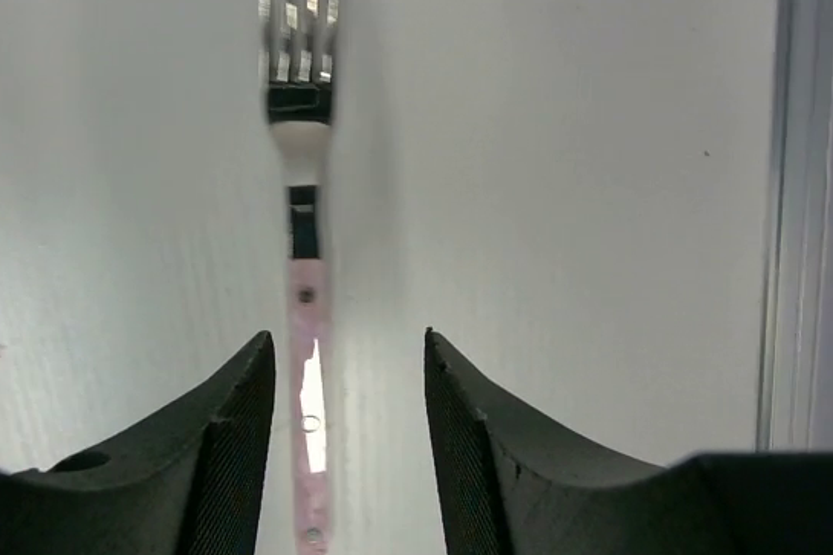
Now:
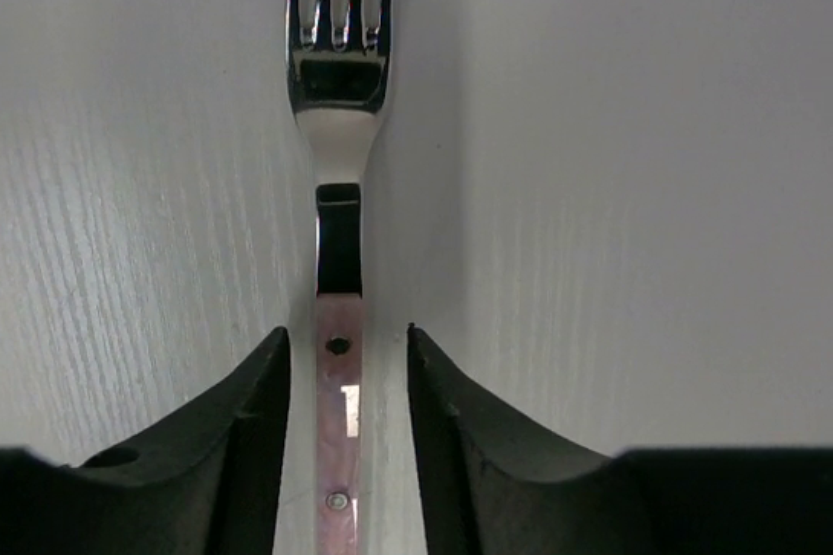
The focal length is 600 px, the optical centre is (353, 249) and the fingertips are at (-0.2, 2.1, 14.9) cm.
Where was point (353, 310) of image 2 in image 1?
[316, 270]
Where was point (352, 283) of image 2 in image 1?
[316, 255]
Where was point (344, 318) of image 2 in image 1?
[310, 275]
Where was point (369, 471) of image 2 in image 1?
[334, 404]
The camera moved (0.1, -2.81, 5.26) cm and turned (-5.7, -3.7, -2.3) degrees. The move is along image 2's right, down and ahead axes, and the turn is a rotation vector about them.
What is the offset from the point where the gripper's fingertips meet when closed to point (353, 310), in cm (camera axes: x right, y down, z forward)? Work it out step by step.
Same point in image 1: (316, 270)
Lens distortion: small
Corrected for the turn = (316, 270) rotated by (5.7, 3.7, 2.3) degrees = (355, 210)
Disparity in y = 210 − 310 = -100 px
Pixels from centre = 210 − 249 = -39 px
Depth = (focal length × move down − pixels from centre × move ahead) ÷ disparity = (600 × (-2.81) − (-39) × 5.26) ÷ (-100) = (-1686 − (-205.14)) ÷ (-100) = -1480.86 ÷ (-100) = 14.8 cm
Right of the camera = (x − centre x) × depth ÷ focal length = (353 − 353) × 14.8 ÷ 600 = 0.0 cm
Down from the camera = (y − centre y) × depth ÷ focal length = (310 − 249) × 14.8 ÷ 600 = 1.5 cm
Offset = (right, down, depth) − fingertips = (0.0, 1.5, 14.8) − (-0.2, 2.1, 14.9) = (0.2, -0.6, -0.1) cm
Would the fingertips close on that exact spot? yes
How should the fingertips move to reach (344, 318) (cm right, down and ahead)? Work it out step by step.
Same point in image 1: (310, 275)
Lens distortion: small
Corrected for the turn = (310, 275) rotated by (5.7, 3.7, 2.3) degrees = (349, 214)
Disparity in y = 214 − 318 = -104 px
Pixels from centre = 214 − 249 = -35 px
Depth = (focal length × move down − pixels from centre × move ahead) ÷ disparity = (600 × (-2.81) − (-35) × 5.26) ÷ (-104) = (-1686 − (-184.1)) ÷ (-104) = -1501.9 ÷ (-104) = 14.4 cm
Right of the camera = (x − centre x) × depth ÷ focal length = (344 − 353) × 14.4 ÷ 600 = -0.2 cm
Down from the camera = (y − centre y) × depth ÷ focal length = (318 − 249) × 14.4 ÷ 600 = 1.7 cm
Offset = (right, down, depth) − fingertips = (-0.2, 1.7, 14.4) − (-0.2, 2.1, 14.9) = (0.0, -0.4, -0.5) cm
Would the fingertips close on that exact spot? yes
